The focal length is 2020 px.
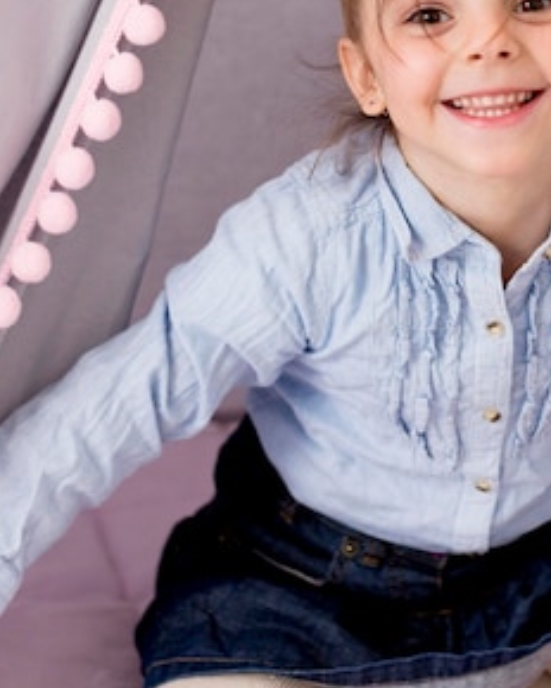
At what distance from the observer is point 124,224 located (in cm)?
146

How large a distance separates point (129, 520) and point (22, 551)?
441 mm

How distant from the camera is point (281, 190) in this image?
4.79 ft

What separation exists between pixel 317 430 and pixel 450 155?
0.26 metres

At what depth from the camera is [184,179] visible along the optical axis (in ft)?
6.47

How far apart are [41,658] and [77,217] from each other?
1.32 ft

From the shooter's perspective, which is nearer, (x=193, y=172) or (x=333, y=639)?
(x=333, y=639)

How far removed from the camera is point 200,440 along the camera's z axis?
199 cm

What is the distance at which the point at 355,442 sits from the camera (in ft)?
4.96

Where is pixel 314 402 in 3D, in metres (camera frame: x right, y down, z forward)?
(0.03, 0.04, 1.53)

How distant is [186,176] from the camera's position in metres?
1.97

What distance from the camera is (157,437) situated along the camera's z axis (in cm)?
145

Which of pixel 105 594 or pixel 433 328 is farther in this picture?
pixel 105 594

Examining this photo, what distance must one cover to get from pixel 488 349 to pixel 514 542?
20cm

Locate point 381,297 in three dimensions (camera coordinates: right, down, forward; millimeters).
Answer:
(75, -33, 1440)

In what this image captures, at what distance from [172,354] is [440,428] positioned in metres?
0.20

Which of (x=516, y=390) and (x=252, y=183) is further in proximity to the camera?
(x=252, y=183)

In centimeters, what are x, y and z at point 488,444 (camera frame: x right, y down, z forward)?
(15, 7, 147)

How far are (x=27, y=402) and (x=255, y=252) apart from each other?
0.20 metres

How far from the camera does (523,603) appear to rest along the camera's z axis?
1523mm

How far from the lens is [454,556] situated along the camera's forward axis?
1.53 m
